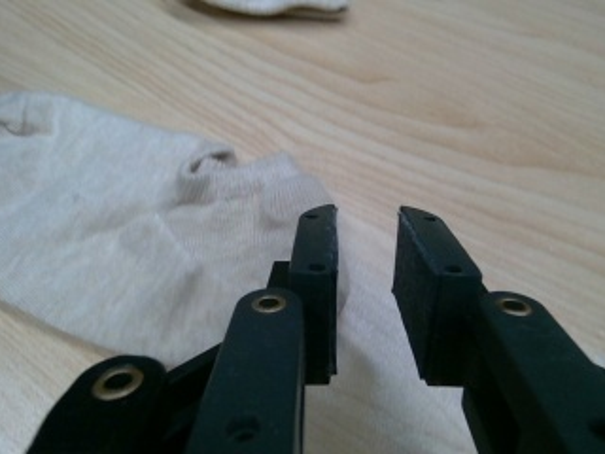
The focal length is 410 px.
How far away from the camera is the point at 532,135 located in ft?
0.593

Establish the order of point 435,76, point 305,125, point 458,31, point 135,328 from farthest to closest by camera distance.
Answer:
point 458,31 > point 435,76 > point 305,125 > point 135,328

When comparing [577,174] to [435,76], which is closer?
[577,174]

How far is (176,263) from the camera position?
0.133 m

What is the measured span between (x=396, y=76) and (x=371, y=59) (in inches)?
0.68

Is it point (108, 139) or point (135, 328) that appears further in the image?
point (108, 139)

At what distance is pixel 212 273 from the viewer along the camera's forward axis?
0.130 meters

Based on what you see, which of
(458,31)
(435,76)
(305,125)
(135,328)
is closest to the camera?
(135,328)

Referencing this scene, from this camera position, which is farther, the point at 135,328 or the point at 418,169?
the point at 418,169

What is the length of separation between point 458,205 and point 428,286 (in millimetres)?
89

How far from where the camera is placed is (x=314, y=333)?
0.248ft

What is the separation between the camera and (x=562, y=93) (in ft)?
0.656

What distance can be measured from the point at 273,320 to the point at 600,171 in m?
0.174

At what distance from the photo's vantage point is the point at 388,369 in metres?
0.120

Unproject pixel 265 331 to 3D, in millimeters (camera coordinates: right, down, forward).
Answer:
(-5, 16, 63)

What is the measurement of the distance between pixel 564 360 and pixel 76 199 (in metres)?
0.153

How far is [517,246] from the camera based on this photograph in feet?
0.477

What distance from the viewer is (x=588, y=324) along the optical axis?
0.421 ft

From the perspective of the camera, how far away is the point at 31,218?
146 mm

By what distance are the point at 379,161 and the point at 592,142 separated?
10.4cm

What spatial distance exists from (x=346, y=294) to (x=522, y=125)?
0.404ft

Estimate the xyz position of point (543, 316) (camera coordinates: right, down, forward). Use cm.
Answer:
(4.0, 1.5, 6.5)

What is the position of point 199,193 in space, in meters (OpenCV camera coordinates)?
(-0.037, -0.012, 0.151)
